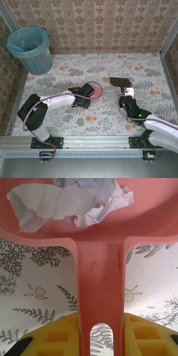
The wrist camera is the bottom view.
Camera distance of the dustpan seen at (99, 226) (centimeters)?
10.4
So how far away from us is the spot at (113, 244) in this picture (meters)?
0.072
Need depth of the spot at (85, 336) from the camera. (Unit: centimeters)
7.7
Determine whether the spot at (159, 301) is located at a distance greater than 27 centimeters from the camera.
No.
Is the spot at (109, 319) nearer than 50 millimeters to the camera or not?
No.
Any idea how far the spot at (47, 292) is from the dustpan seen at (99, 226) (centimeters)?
6.8
